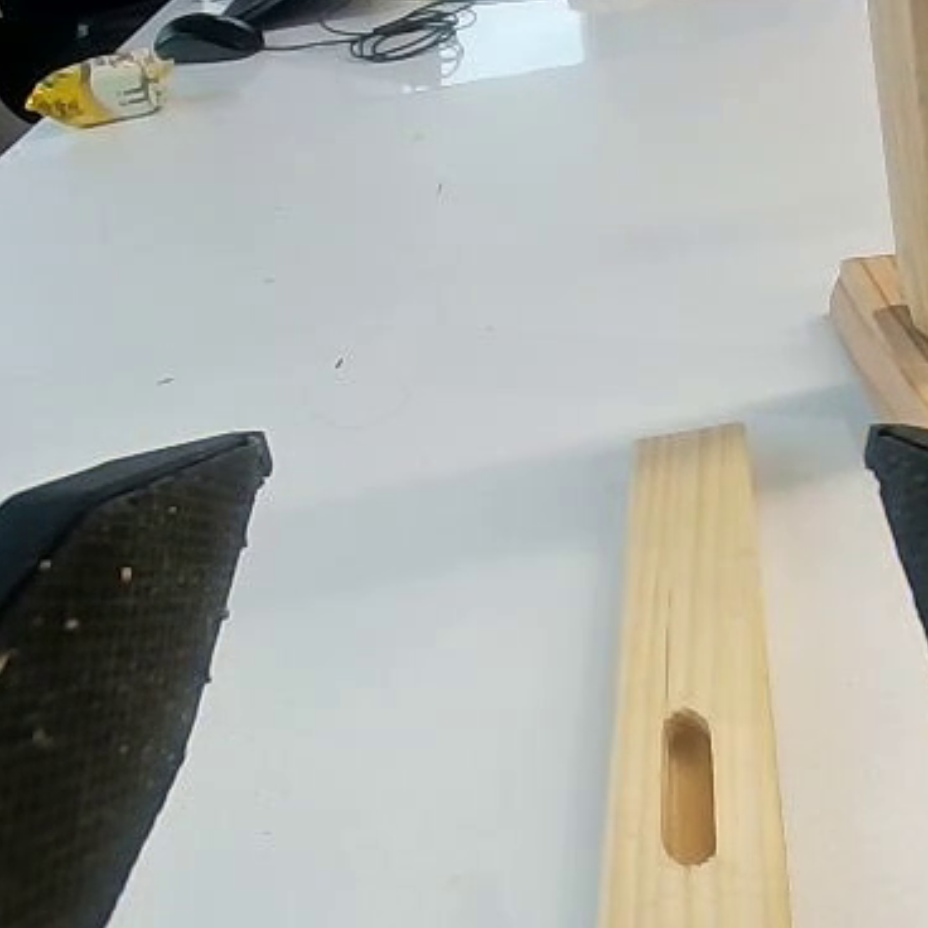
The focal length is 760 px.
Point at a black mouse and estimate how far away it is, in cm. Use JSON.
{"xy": [200, 36], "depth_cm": 70.5}
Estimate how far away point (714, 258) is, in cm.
34.2
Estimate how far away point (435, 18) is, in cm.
72.1
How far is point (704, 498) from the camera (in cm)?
20.7
